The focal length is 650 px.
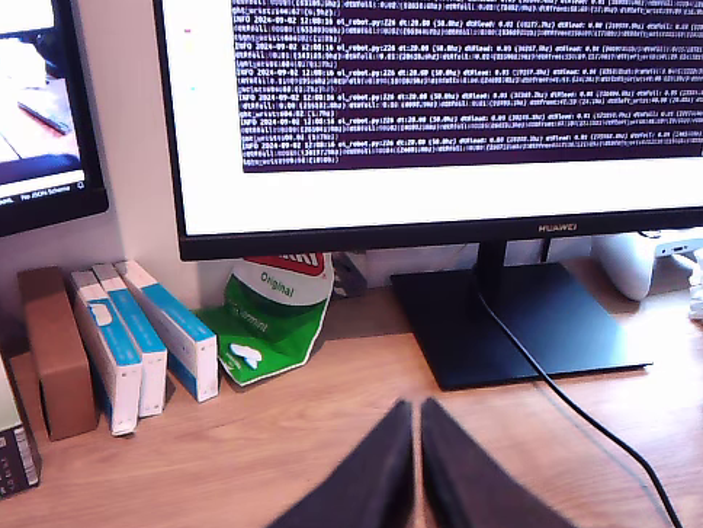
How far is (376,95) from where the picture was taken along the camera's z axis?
43.6cm

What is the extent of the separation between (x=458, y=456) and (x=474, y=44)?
38.1cm

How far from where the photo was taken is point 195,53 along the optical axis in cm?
40.8

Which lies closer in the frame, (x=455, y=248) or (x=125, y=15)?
(x=125, y=15)

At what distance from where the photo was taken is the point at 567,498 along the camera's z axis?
40.5 cm

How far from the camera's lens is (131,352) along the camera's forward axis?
0.457 meters

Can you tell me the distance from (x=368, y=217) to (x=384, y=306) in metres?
0.169

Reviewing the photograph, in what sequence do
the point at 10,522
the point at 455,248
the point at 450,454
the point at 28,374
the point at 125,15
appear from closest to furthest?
the point at 450,454, the point at 10,522, the point at 125,15, the point at 28,374, the point at 455,248

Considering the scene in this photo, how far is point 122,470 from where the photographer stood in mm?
429

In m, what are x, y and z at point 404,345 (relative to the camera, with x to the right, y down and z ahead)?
(0.045, 0.070, 0.559)

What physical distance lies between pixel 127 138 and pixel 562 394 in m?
0.386

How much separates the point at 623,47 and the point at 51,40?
380 mm

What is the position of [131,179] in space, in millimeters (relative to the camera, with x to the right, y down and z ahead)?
(-176, -67, 546)

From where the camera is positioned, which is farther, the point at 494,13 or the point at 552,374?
the point at 552,374

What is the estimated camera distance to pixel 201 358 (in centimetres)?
47.5

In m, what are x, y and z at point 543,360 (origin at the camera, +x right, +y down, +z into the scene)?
(0.158, 0.079, 0.526)

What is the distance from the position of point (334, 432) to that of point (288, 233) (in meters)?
0.144

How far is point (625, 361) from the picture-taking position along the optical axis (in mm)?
525

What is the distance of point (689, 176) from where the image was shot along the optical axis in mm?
499

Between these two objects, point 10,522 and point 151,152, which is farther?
point 151,152

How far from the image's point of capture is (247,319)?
571 mm

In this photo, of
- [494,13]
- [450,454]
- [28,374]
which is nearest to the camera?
[450,454]

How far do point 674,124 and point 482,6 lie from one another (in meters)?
0.177
